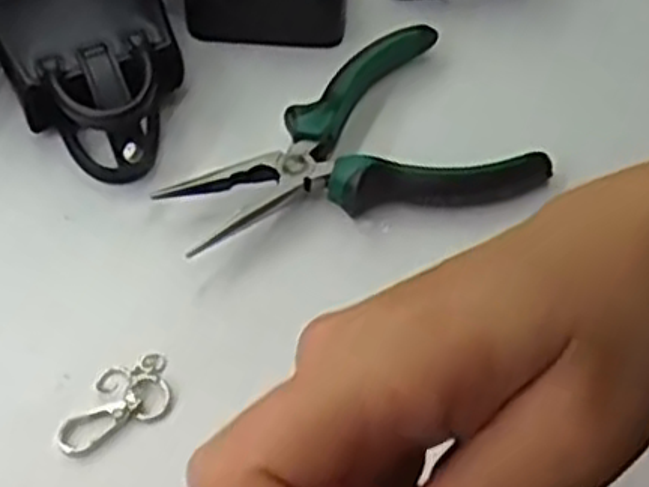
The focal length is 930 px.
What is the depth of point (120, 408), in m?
0.32
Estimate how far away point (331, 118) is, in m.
0.37
